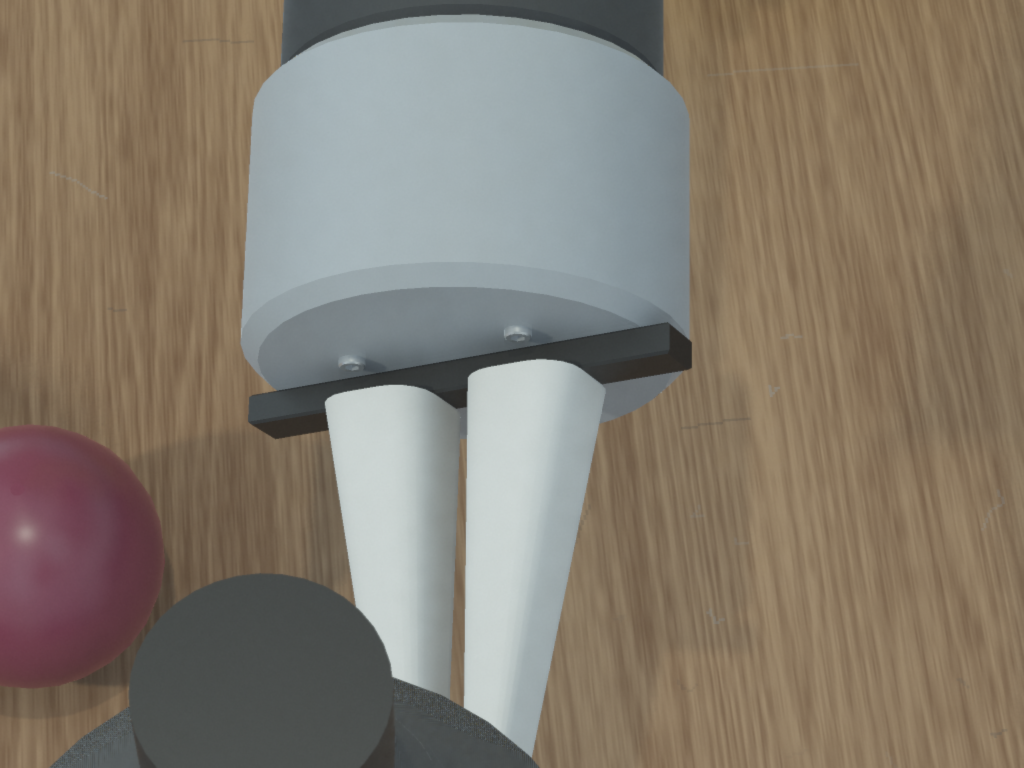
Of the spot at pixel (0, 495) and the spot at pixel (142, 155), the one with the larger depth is the spot at pixel (142, 155).
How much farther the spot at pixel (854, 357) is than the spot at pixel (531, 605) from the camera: 19.9 centimetres.
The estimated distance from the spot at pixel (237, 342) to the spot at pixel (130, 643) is 9.4 centimetres.
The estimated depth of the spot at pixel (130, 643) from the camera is 69.8 centimetres.
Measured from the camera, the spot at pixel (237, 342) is 76.4 centimetres away.
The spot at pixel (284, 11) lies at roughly 61.4 centimetres from the camera.
